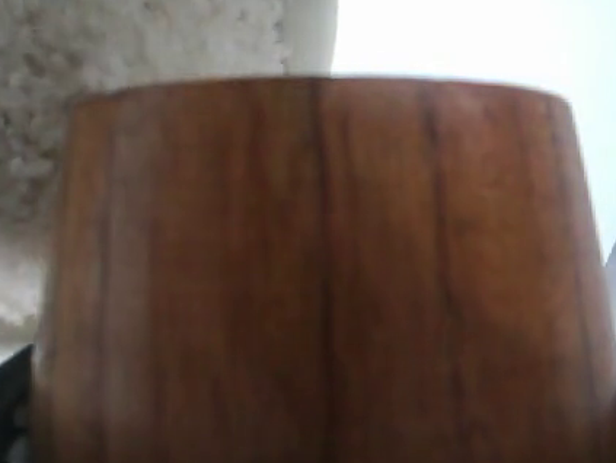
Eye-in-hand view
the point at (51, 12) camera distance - 0.13 m
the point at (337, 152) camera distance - 0.07 m
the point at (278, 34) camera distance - 0.17 m
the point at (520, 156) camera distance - 0.08 m
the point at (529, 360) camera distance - 0.08 m
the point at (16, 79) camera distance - 0.13 m
